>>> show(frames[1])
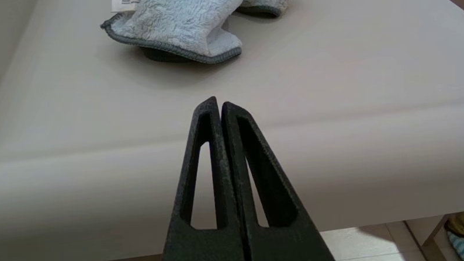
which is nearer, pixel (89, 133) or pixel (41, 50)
Pixel (89, 133).
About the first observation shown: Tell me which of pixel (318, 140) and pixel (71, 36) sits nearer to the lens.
Pixel (318, 140).
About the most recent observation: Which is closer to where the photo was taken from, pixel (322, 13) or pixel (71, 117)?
Pixel (71, 117).
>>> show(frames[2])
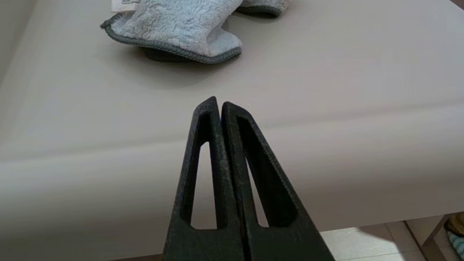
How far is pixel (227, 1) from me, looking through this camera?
Roughly 25.7 cm.
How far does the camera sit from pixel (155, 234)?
Roughly 22.6 cm.
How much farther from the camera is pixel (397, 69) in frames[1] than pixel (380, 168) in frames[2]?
4.5 cm.
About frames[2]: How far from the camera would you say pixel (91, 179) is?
Roughly 20.4 cm.
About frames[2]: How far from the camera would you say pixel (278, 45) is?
Roughly 29.6 cm.
